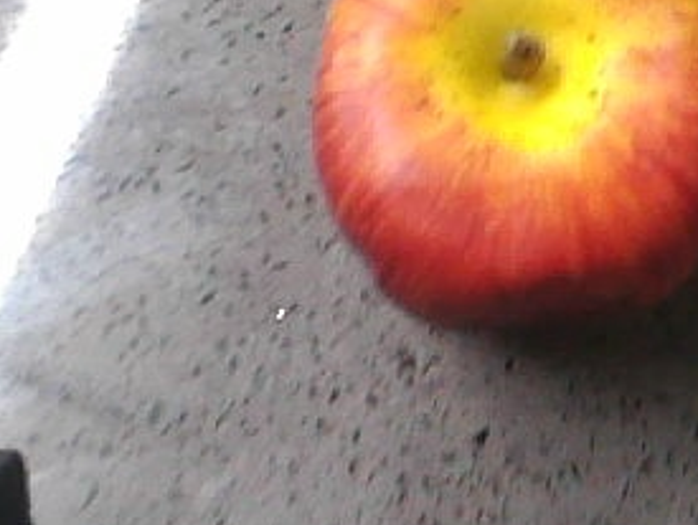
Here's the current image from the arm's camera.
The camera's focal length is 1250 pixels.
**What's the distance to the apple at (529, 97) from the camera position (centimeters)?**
17.1 centimeters

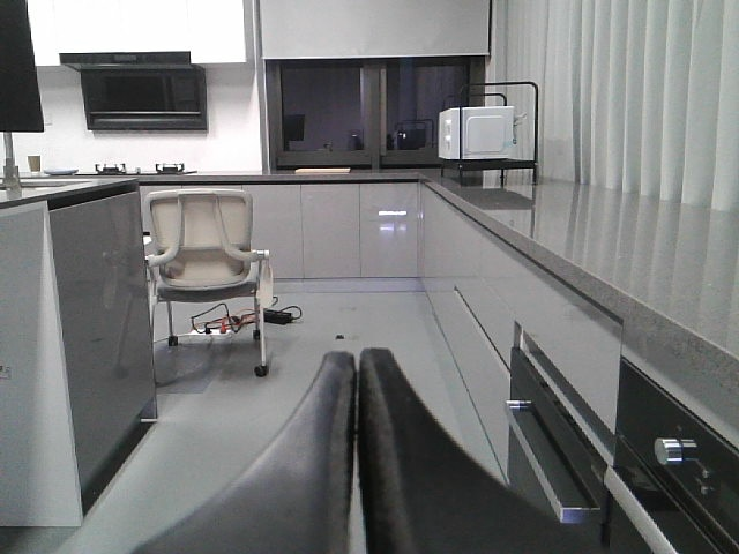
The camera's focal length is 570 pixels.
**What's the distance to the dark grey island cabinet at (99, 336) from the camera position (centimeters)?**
177.0 centimeters

